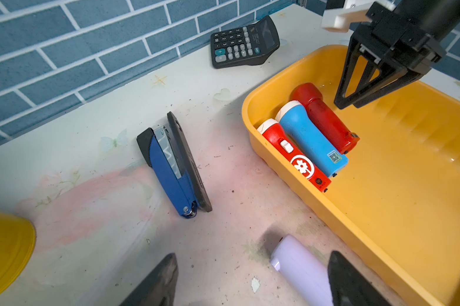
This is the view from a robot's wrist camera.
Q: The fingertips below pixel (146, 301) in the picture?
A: no
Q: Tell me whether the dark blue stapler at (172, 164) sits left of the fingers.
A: yes
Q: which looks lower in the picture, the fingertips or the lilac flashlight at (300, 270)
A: the lilac flashlight at (300, 270)
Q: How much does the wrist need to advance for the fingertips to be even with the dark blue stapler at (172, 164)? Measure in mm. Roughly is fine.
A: 159 millimetres
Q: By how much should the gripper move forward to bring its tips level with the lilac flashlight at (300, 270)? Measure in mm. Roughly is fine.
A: 58 millimetres
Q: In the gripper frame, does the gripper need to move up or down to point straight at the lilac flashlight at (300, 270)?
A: down
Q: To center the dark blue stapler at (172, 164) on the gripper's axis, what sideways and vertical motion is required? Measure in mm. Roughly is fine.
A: left: 106 millimetres; down: 54 millimetres
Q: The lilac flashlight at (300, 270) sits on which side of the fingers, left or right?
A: right
